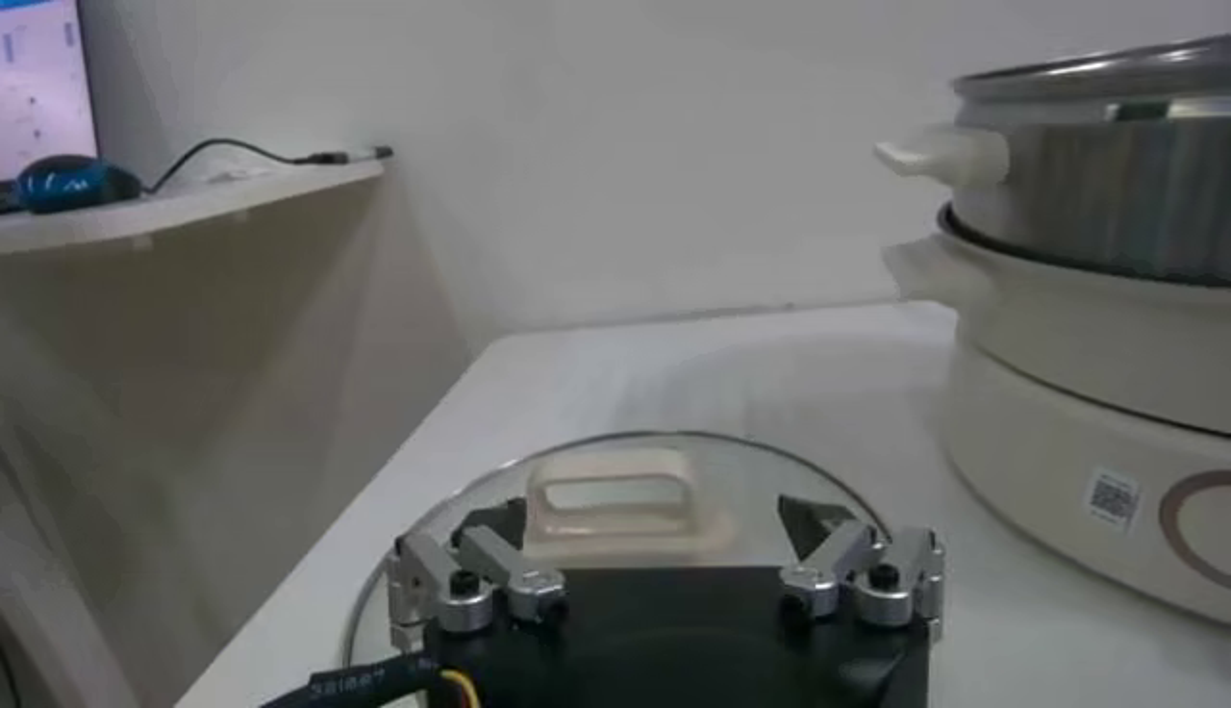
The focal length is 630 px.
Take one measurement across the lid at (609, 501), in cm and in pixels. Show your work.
True span ≈ 26.2 cm
Edges: (436, 506), (856, 495)
Apparent span = √((856 - 436)² + (506 - 495)²) = 420 px
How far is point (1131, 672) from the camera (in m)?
0.24
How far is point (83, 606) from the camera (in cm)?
89.4
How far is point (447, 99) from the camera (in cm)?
65.0
